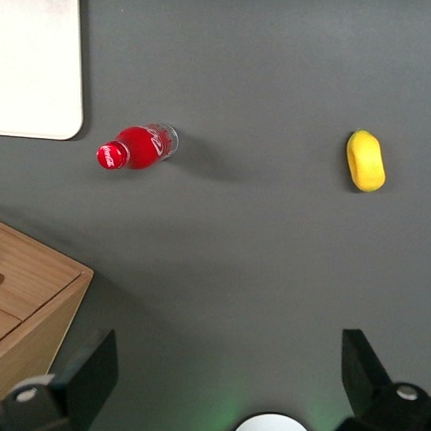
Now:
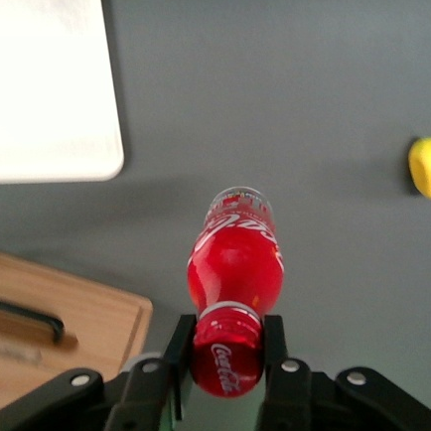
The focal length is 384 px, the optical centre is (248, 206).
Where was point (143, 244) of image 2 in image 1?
[92, 211]
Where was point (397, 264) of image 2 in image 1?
[339, 265]
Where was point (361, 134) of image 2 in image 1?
[300, 124]
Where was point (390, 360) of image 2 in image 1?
[334, 379]
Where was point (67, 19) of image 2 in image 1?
out of view
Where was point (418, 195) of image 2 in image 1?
[358, 192]
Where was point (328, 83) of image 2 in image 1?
[269, 73]
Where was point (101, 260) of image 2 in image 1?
[53, 222]
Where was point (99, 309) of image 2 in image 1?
[38, 264]
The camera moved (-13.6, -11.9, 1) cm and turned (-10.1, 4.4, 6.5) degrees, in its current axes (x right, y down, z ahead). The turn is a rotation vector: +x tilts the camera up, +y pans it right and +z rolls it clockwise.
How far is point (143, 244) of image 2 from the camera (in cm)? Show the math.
Same point in image 1: (92, 211)
Lens distortion: small
With the camera's turn undone = (92, 211) rotated by (10.1, -4.4, -6.5) degrees = (53, 162)
Disparity in x = 53 - 143 = -90 px
Pixels from centre = 53 - 248 = -195 px
Depth = (focal length * move right - pixels from centre * move ahead) / disparity = (384 * (-13.6) - (-195) * 1) / (-90) = (-5222.4 - (-195)) / (-90) = -5027.4 / (-90) = 55.9 cm
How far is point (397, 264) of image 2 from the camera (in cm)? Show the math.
Same point in image 1: (339, 265)
Lens distortion: small
With the camera's turn undone = (339, 265) rotated by (10.1, -4.4, -6.5) degrees = (310, 188)
Disparity in x = 310 - 397 = -87 px
Pixels from centre = 310 - 248 = 62 px
Depth = (focal length * move right - pixels from centre * move ahead) / disparity = (384 * (-13.6) - 62 * 1) / (-87) = (-5222.4 - 62) / (-87) = -5284.4 / (-87) = 60.7 cm
